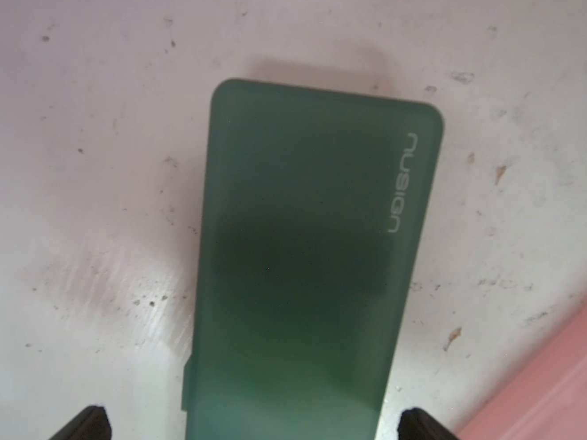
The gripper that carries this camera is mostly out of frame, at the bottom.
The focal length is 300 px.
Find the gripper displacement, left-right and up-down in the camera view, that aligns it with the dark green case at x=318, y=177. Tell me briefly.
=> Move 0.7 inches to the right and 2.6 inches up.
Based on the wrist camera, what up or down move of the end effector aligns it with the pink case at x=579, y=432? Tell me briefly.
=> Estimate: 1.4 inches down.
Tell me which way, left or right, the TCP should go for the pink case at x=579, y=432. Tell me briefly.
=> right
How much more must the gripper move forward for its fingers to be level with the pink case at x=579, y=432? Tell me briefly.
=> About 0.8 inches.
